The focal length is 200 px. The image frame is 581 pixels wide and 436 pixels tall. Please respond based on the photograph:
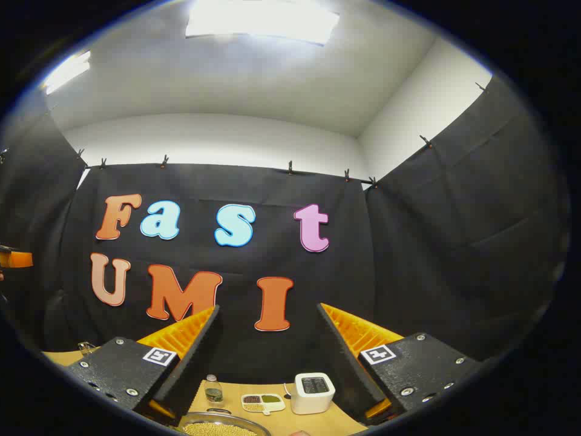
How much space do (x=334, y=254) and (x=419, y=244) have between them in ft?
1.138

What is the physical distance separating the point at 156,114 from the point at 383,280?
2.510m

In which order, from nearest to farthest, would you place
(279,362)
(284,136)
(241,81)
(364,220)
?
(279,362)
(364,220)
(241,81)
(284,136)

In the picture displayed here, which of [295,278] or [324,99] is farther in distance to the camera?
[324,99]

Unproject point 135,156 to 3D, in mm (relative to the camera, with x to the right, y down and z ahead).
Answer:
(-1369, -655, 1245)

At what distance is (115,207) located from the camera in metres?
0.572

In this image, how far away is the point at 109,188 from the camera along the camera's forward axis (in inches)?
23.19

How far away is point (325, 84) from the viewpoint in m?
1.407

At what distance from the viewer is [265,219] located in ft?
2.381

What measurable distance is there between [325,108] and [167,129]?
162.4 centimetres

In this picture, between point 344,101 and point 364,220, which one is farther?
point 344,101

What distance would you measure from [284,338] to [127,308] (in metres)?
0.622

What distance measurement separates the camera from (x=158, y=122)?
1.385 metres

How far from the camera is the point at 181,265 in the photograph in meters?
0.575

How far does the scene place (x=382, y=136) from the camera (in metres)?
1.645

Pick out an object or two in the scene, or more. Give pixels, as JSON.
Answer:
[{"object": "divided white dish", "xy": [262, 401]}, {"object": "small glass bottle", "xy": [213, 391]}, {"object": "white boxy appliance", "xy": [313, 392]}, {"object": "round vessel", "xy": [222, 425]}]

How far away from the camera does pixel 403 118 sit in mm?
1339

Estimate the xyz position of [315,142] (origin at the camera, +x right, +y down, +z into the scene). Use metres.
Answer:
(0.280, -0.890, 1.871)
